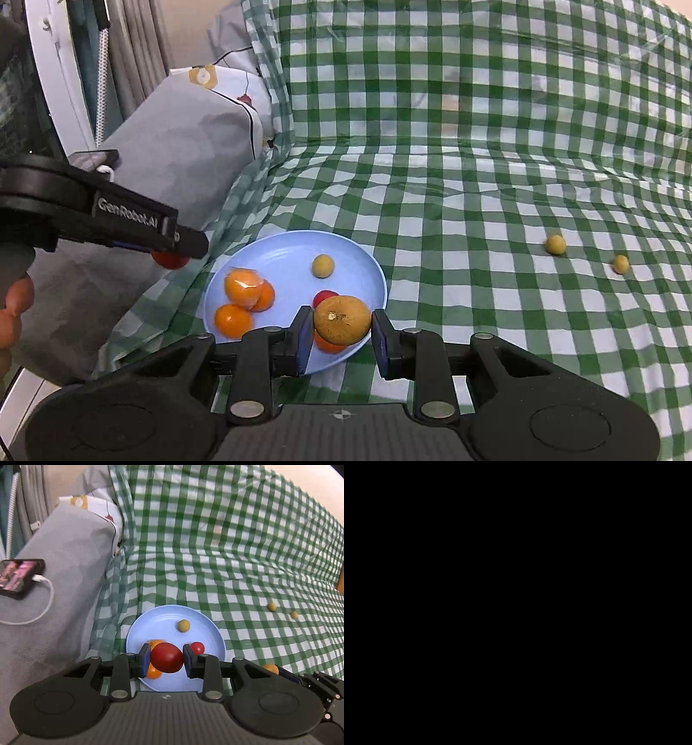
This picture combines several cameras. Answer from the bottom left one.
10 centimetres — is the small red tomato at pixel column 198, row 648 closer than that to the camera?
No.
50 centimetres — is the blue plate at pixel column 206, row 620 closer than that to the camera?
Yes.
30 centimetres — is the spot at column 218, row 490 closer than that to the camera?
No.
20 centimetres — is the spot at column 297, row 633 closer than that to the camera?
No.
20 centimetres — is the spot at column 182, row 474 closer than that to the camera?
No.
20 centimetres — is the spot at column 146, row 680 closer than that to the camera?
No.
